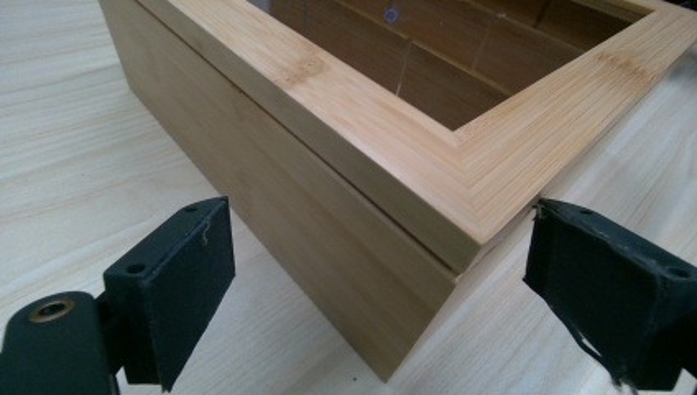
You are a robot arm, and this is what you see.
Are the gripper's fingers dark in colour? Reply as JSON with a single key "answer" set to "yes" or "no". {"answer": "yes"}
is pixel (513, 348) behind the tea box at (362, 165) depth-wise Yes
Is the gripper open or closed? The gripper is open.
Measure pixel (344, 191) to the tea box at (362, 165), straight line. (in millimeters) 21 mm
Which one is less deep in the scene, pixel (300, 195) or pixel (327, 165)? Pixel (327, 165)
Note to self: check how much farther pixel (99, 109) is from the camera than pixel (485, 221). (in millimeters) 147 mm
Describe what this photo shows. A wooden box with a framed top and divided compartments inside sits on a pale wood-grain surface. One of its corners points toward the camera, and a black gripper finger is visible on each side of that corner.
